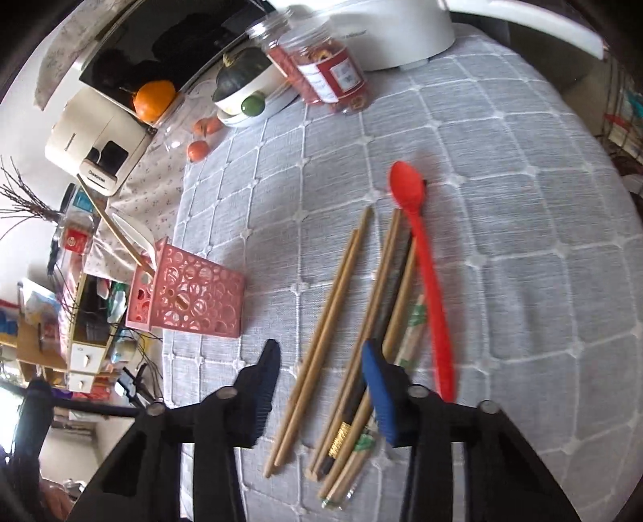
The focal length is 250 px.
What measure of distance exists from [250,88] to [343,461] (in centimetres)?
41.2

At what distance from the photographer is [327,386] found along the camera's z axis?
0.581ft

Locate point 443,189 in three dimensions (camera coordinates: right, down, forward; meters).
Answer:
(0.094, -0.074, 0.169)

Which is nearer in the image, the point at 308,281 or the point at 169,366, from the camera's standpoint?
the point at 308,281

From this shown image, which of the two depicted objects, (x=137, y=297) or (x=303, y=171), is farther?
(x=303, y=171)

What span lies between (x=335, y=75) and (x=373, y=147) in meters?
0.089

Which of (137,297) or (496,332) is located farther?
(137,297)

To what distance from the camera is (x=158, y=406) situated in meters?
0.065

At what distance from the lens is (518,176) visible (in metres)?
0.137

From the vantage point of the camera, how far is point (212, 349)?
0.248 metres

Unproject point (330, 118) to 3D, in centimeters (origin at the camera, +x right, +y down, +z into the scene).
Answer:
(0.8, -19.5, 24.7)

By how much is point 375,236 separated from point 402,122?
0.129 metres

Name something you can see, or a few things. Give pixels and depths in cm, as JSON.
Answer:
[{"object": "basket", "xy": [189, 297], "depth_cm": 18.7}, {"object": "dark chopstick", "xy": [386, 321], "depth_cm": 16.8}, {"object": "red spoon", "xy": [422, 257], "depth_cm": 15.7}]

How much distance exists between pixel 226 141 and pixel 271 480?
0.480 meters

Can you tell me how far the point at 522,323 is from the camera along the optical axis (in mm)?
121

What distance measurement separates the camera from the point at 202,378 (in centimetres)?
24.7

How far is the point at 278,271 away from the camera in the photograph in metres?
0.227

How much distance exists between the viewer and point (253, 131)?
31.8 cm
